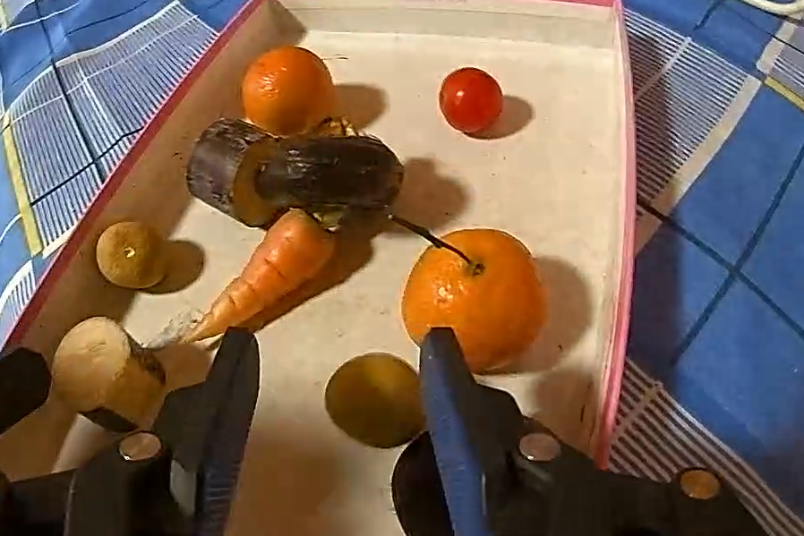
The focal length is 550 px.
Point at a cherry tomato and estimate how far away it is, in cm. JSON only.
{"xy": [472, 101], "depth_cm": 20.3}
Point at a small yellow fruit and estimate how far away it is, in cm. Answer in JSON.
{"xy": [128, 247], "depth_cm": 19.0}
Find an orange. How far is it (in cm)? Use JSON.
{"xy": [486, 299], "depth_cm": 13.5}
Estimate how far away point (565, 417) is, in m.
0.137
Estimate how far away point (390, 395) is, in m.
0.139
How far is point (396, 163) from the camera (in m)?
0.176
